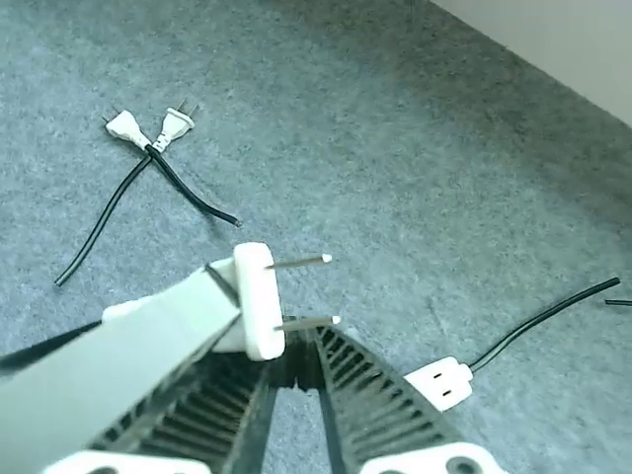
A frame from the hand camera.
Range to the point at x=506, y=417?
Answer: Depth: 30.9 centimeters.
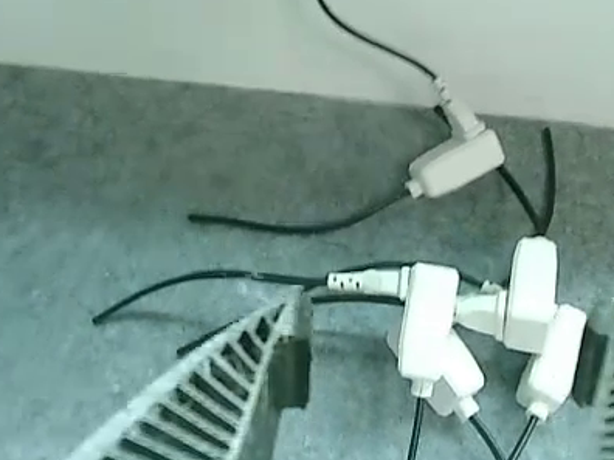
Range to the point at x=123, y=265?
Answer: Depth: 38.5 centimeters.
